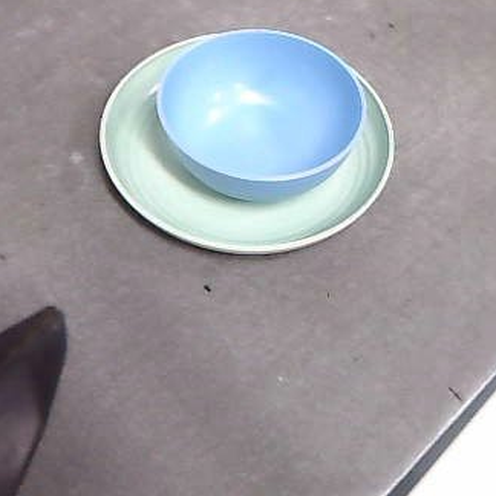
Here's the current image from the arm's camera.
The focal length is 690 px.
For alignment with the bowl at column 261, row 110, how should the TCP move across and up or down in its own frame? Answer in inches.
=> 1.9 inches to the left, 3.0 inches down.
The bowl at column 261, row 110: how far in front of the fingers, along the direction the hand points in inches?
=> 15.2 inches.
